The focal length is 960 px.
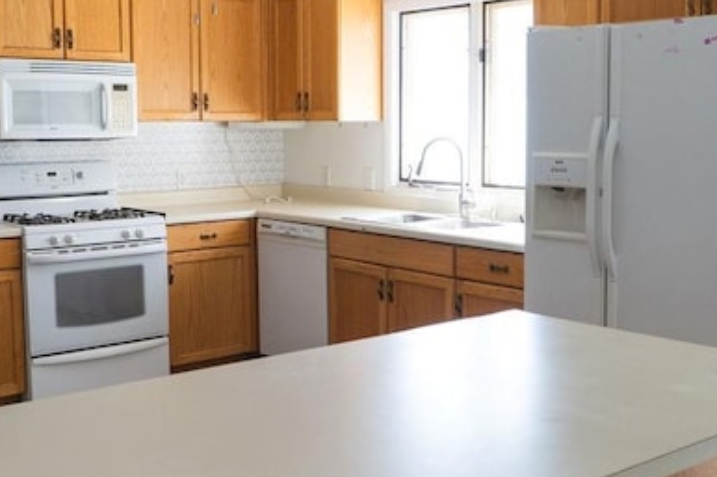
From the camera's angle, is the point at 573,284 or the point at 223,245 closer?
the point at 573,284

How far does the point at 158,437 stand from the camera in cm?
151

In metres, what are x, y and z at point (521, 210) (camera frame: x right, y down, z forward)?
(0.79, -0.14, 4.66)

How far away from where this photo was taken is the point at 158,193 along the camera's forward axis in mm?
5620

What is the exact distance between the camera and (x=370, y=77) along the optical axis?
531 centimetres

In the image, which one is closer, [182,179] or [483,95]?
[483,95]

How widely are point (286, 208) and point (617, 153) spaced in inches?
96.8

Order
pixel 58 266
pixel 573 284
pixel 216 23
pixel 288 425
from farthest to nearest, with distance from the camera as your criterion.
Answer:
pixel 216 23
pixel 58 266
pixel 573 284
pixel 288 425

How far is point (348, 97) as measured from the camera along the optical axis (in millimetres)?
5186

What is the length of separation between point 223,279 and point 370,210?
2.91 ft

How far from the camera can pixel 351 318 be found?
15.7ft

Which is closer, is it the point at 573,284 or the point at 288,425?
the point at 288,425

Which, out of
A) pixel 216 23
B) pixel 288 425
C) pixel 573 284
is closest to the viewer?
pixel 288 425

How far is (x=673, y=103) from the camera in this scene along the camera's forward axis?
10.1 feet

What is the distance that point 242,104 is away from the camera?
5.51 meters

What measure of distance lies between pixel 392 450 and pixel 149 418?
43 centimetres

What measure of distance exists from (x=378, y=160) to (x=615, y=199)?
2.34 m

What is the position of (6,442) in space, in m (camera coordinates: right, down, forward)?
(-0.54, 0.31, 1.49)

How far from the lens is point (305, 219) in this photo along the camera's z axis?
16.3 feet

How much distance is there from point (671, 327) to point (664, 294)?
0.11 metres

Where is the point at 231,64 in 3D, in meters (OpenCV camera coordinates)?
(-0.72, -0.99, 5.43)

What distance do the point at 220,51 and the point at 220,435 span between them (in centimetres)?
413

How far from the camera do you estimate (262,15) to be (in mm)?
5536
